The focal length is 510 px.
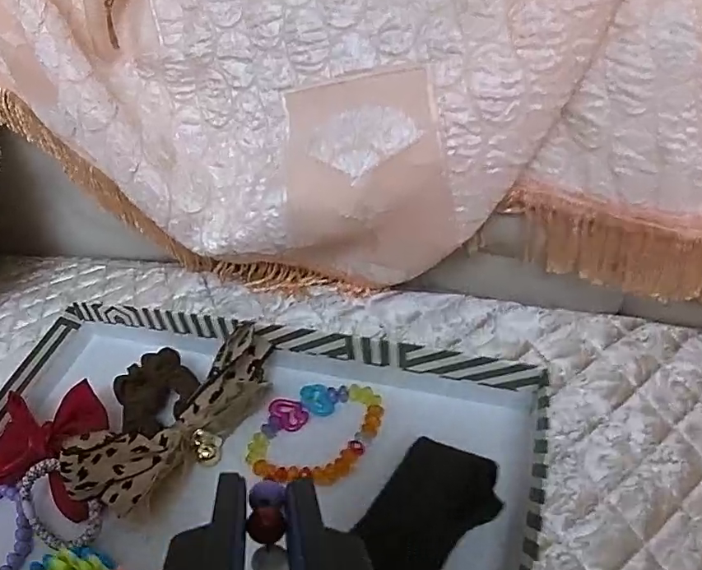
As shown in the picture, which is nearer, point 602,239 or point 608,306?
point 602,239

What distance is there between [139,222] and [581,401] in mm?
376

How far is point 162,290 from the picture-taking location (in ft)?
1.355

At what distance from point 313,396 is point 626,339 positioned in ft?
0.688

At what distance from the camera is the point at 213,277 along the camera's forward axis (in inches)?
16.50

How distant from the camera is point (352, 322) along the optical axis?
1.131 feet

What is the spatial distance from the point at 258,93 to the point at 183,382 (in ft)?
0.636

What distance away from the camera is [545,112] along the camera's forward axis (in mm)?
240

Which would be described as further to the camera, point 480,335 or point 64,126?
point 64,126

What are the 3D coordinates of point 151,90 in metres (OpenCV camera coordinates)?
(-0.145, -0.155, 0.347)

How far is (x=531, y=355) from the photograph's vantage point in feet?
0.980

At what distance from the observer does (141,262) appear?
1.601 ft

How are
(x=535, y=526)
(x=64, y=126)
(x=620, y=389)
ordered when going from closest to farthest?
(x=535, y=526)
(x=620, y=389)
(x=64, y=126)

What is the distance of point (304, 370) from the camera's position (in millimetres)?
303

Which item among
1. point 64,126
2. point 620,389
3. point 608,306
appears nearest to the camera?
point 620,389

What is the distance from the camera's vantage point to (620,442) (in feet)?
0.796

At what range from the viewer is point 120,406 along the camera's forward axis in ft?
0.986

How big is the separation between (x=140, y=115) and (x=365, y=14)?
0.577 feet

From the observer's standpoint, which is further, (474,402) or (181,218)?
(181,218)

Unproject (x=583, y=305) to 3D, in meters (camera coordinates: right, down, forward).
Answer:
(0.160, 0.009, 0.320)

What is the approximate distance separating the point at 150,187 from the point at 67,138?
147 mm

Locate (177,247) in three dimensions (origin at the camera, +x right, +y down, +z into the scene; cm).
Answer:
(-14.8, -3.4, 41.6)

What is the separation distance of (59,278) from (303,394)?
350 millimetres
